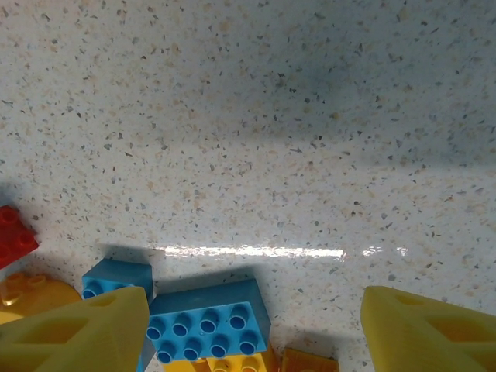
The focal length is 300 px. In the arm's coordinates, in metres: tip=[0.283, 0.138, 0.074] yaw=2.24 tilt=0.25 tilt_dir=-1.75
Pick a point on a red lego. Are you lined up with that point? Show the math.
Red lego: at (18, 242)
Where the gripper would land: (274, 223)
Error right in the picture ≈ -0.148 m
Error up in the picture ≈ -0.016 m
Picture right, in the arm's axes = (cos(yaw), sin(yaw)) = (cos(2.24), sin(2.24)) = (-0.620, 0.784)
Picture up, in the arm's axes = (-sin(yaw), cos(yaw)) = (-0.784, -0.620)
Move = error right · picture right + error up · picture up = -0.148 · (-0.620, 0.784) + (-0.016) · (-0.784, -0.620) = (0.104, -0.106) m
Goal = tip + move = (0.283, 0.138) + (0.104, -0.106) = (0.387, 0.032) m
Length of the move = √(0.104² + (-0.106)²) = 0.148 m
Lined up (within 0.02 m)? 0.148 ≥ 0.02, so no
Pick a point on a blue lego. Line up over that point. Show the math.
Blue lego: at (219, 321)
Where the gripper would land: (274, 223)
Error right in the picture ≈ -0.026 m
Error up in the picture ≈ -0.049 m
Picture right, in the arm's axes = (cos(yaw), sin(yaw)) = (cos(2.24), sin(2.24)) = (-0.620, 0.784)
Picture up, in the arm's axes = (-sin(yaw), cos(yaw)) = (-0.784, -0.620)
Move = error right · picture right + error up · picture up = -0.026 · (-0.620, 0.784) + (-0.049) · (-0.784, -0.620) = (0.055, 0.010) m
Goal = tip + move = (0.283, 0.138) + (0.055, 0.010) = (0.338, 0.148) m
Length of the move = √(0.055² + 0.010²) = 0.056 m
Lined up before the move (within 0.02 m)? 0.056 ≥ 0.02, so no
